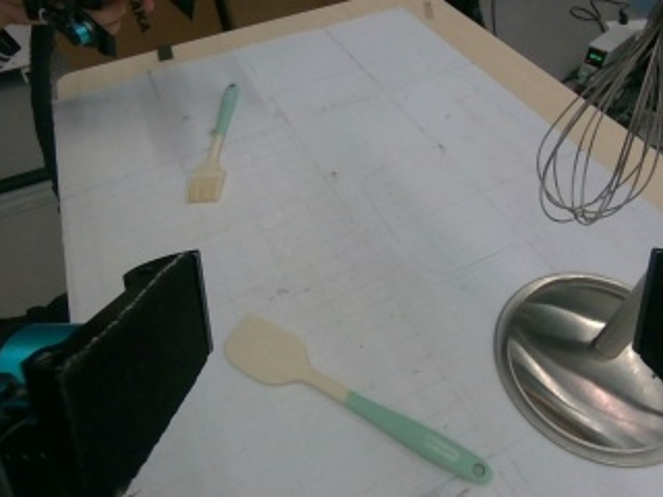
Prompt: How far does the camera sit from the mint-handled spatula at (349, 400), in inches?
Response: 12.3

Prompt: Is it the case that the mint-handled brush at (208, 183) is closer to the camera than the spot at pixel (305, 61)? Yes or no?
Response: yes

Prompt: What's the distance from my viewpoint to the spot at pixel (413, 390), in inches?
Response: 12.4

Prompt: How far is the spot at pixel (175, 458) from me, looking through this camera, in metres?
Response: 0.305

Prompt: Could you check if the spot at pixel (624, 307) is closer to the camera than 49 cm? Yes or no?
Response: yes

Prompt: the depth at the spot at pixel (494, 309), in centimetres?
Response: 34.6

